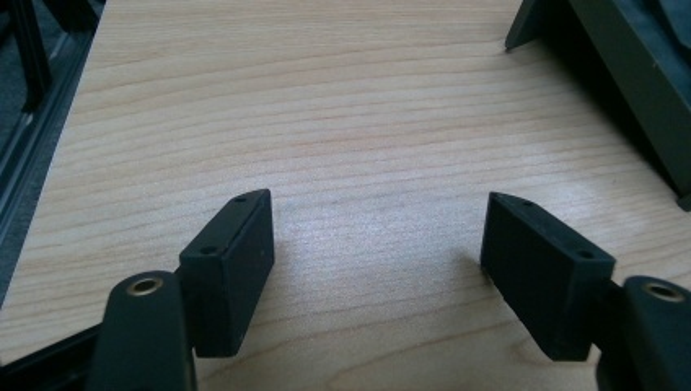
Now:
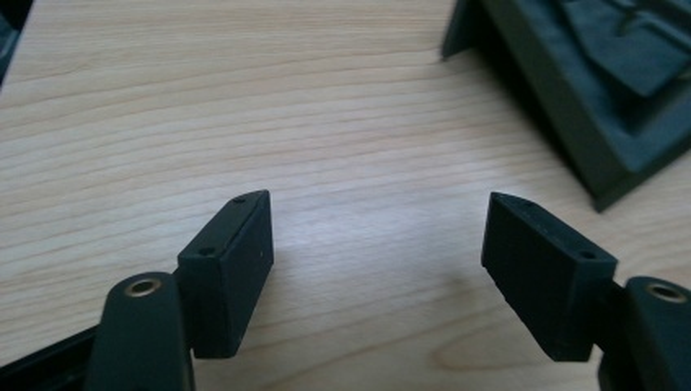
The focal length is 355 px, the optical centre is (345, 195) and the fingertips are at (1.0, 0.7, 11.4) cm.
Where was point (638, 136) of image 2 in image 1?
out of view
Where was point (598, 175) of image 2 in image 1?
[684, 169]
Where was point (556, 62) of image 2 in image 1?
[647, 49]
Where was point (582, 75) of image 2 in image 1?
[672, 63]
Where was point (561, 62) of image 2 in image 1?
[651, 49]
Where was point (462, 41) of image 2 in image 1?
[529, 32]
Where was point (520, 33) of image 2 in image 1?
[601, 20]
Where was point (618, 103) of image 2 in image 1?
out of view
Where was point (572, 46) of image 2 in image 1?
[661, 33]
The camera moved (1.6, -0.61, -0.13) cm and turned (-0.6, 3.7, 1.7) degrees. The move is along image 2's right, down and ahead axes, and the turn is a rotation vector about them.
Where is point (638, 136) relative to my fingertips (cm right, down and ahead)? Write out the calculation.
In image 1: out of view, so can't triangulate
Estimated depth ≈ 11.9 cm
Right of the camera = (x - centre x) · depth / focal length = (638 - 345) · 11.9 / 355 = 9.8 cm
Down from the camera = (y - centre y) · depth / focal length = (136 - 195) · 11.9 / 355 = -2.0 cm
From the fingertips = (right, down, depth) - fingertips = (9.8, -2.0, 11.9) - (1.0, 0.7, 11.4) = (8.8, -2.7, 0.5) cm
Between the fingers? no
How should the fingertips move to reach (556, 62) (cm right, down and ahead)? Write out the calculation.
In image 1: (647, 49)
Lens distortion: small
With the camera's turn undone = (647, 49) rotated by (0.6, -3.7, -1.7) degrees = (606, 44)
Disparity in x = 606 - 556 = 50 px
Pixels from centre = 606 - 345 = 261 px
Depth = (focal length · move right - pixels from centre · move ahead) / disparity = (355 · 1.6 - 261 · (-0.13)) / 50 = (568 - (-33.93)) / 50 = 601.93 / 50 = 12.0 cm
Right of the camera = (x - centre x) · depth / focal length = (556 - 345) · 12.0 / 355 = 7.1 cm
Down from the camera = (y - centre y) · depth / focal length = (62 - 195) · 12.0 / 355 = -4.5 cm
From the fingertips = (right, down, depth) - fingertips = (7.1, -4.5, 12.0) - (1.0, 0.7, 11.4) = (6.1, -5.2, 0.6) cm
Between the fingers? no
